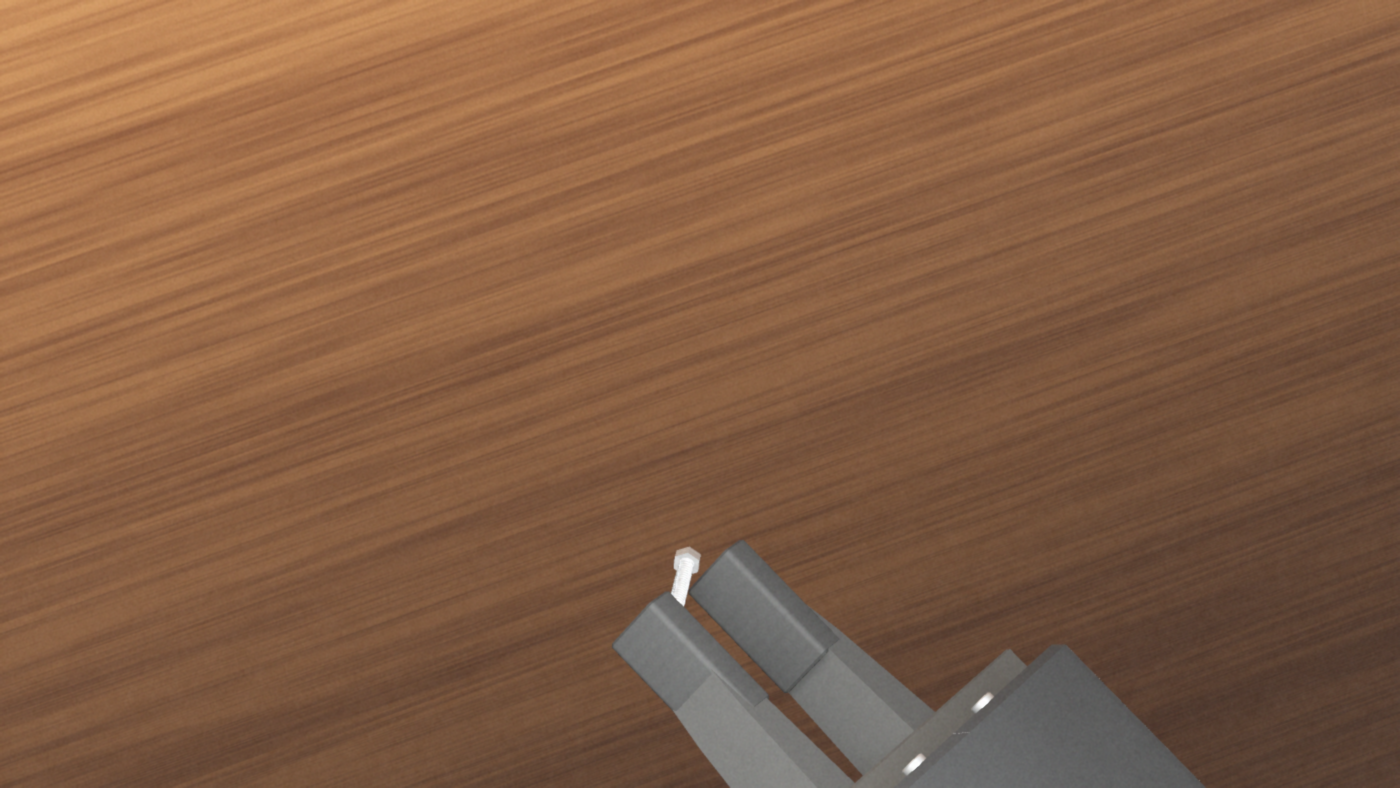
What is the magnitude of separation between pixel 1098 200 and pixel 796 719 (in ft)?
1.260

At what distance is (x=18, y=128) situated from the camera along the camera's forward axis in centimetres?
63.8

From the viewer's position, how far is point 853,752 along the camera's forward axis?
0.729 metres

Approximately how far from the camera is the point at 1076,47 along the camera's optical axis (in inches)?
30.70

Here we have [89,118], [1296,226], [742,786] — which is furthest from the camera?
[1296,226]

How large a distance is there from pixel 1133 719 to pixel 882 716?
0.164 ft

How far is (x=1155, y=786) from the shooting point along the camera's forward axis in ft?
2.363

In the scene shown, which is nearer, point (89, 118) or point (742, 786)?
point (89, 118)

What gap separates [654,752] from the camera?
1.190 m

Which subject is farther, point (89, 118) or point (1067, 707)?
point (1067, 707)

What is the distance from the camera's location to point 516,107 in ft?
2.313

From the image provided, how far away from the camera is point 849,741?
729 millimetres

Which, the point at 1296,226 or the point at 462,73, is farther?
the point at 1296,226

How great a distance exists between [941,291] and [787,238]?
0.079 m

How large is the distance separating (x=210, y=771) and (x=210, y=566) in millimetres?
166

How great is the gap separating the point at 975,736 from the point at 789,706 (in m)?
0.509

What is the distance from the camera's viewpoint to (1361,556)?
130.3 cm

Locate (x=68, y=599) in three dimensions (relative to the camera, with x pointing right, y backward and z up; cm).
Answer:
(-14.4, -86.1, -4.7)

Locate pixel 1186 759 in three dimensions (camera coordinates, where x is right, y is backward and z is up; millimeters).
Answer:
(196, -1520, -147)

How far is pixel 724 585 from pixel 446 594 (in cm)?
24.3

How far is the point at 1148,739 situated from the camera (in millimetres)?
731

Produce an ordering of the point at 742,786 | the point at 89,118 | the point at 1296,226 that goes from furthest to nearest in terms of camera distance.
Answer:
the point at 1296,226
the point at 742,786
the point at 89,118

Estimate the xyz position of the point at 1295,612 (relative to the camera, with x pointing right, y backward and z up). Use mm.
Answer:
(212, -1346, -78)
